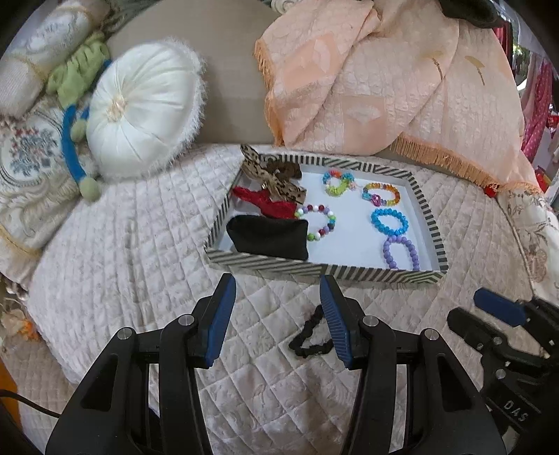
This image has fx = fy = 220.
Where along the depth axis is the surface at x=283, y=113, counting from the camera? Approximately 429 millimetres
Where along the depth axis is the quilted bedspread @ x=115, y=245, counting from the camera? Approximately 306 millimetres
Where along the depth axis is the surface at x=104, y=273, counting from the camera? Approximately 268 millimetres
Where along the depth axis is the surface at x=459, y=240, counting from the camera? Approximately 290 millimetres
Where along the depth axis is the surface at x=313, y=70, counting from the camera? Approximately 350 millimetres
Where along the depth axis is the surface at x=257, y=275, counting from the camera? Approximately 272 millimetres
